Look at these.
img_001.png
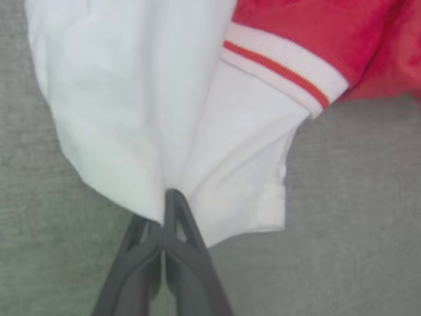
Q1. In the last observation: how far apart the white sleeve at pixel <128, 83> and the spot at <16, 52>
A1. 4.3 centimetres

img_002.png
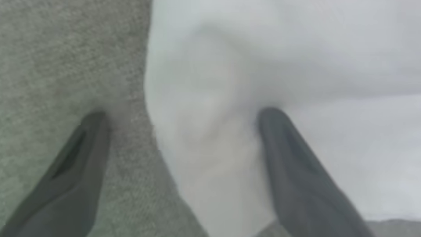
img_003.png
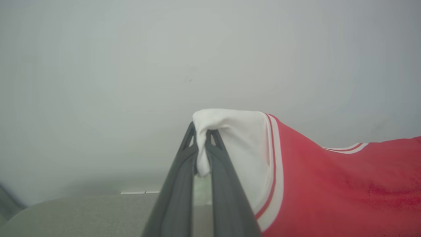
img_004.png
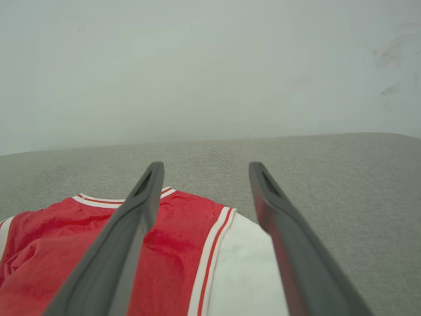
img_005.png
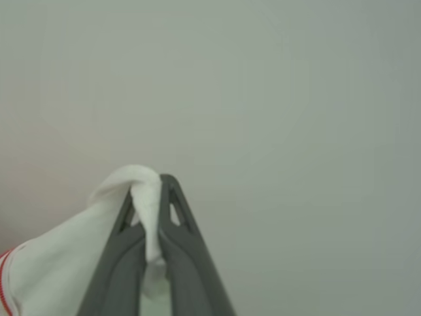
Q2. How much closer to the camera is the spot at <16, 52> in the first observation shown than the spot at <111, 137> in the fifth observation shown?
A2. 16.8 centimetres

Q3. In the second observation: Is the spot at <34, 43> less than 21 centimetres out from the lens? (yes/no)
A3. yes

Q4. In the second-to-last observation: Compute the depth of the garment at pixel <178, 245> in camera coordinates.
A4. 23.6 centimetres

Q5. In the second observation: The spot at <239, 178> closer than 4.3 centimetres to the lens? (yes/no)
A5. no

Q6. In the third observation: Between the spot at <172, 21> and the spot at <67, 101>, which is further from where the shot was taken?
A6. the spot at <67, 101>

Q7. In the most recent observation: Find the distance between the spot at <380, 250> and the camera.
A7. 29.8 centimetres

